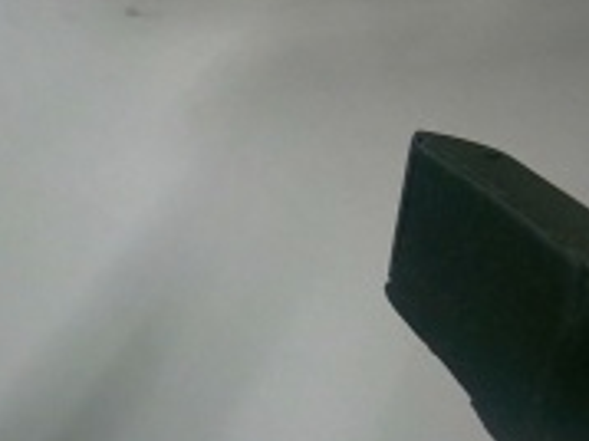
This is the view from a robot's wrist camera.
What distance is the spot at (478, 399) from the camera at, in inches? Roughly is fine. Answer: 4 inches
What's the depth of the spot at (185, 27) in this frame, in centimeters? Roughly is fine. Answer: 22 centimeters
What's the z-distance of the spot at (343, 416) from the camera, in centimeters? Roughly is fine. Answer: 18 centimeters
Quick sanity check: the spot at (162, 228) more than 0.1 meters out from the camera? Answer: yes
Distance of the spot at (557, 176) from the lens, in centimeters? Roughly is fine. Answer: 26 centimeters
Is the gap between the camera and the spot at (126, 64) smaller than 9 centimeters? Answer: no
